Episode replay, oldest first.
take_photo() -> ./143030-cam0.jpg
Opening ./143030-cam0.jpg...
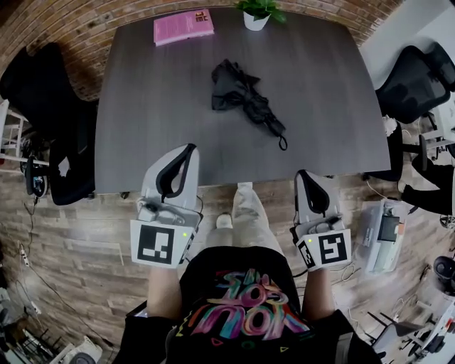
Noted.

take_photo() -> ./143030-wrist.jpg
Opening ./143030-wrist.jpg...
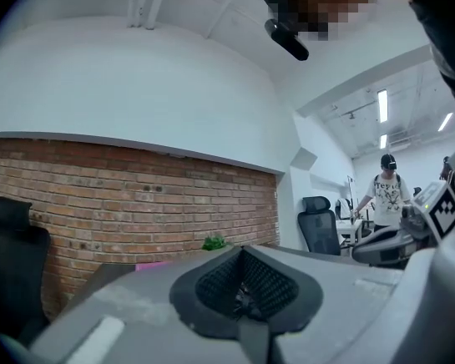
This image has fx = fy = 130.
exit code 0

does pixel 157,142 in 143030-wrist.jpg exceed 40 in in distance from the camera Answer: nope
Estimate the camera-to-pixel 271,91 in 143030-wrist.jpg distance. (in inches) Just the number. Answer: 55.0
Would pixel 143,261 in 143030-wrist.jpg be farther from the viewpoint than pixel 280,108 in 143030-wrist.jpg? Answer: nope
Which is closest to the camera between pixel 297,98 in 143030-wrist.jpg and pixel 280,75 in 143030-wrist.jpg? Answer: pixel 297,98 in 143030-wrist.jpg
